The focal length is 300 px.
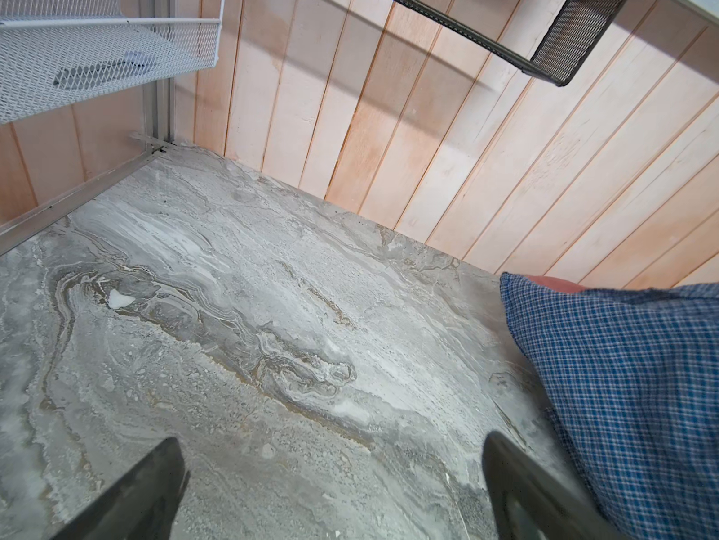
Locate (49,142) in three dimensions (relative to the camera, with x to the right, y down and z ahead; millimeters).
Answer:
(-348, -134, 312)

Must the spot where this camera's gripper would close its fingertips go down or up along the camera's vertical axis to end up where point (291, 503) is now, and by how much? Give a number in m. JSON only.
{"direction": "down", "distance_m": 0.096}

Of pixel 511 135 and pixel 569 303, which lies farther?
pixel 511 135

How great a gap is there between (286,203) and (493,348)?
1.121 ft

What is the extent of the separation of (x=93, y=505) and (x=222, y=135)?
0.516m

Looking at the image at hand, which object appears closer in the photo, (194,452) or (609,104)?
(194,452)

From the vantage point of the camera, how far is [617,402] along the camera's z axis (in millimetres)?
291

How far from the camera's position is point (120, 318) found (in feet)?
0.775

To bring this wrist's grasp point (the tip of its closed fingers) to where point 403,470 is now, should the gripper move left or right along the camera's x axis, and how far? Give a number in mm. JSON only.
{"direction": "right", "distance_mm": 44}

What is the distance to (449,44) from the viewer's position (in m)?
0.409

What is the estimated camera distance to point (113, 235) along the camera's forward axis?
288 millimetres

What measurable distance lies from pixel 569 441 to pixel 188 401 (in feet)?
1.212

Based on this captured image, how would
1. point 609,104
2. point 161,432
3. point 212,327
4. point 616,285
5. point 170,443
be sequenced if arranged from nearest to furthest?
1. point 170,443
2. point 161,432
3. point 212,327
4. point 609,104
5. point 616,285

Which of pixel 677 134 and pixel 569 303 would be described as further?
pixel 677 134

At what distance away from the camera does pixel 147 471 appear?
72mm

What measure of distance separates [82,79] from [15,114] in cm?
7.0

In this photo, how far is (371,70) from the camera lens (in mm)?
426

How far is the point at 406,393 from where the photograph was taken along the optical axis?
302 millimetres

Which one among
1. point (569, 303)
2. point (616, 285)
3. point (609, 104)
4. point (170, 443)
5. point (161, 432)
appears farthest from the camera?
point (616, 285)

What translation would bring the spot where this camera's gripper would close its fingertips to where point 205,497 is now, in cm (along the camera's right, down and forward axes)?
(-9.0, 8.3, 9.0)

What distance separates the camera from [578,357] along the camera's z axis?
0.317 m

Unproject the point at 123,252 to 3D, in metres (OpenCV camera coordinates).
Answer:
(-0.233, -0.017, 0.279)

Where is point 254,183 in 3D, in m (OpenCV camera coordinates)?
(-0.162, -0.122, 0.452)

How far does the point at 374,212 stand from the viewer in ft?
1.746

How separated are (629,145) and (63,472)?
26.70 inches

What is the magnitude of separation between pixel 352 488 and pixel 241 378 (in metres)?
0.117

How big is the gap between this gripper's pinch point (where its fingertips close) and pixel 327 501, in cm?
15.6
